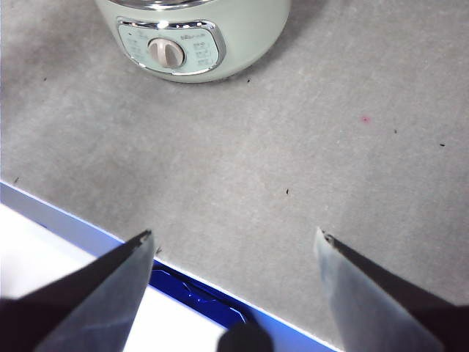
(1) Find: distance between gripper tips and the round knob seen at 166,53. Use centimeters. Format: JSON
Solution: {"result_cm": 28.6}
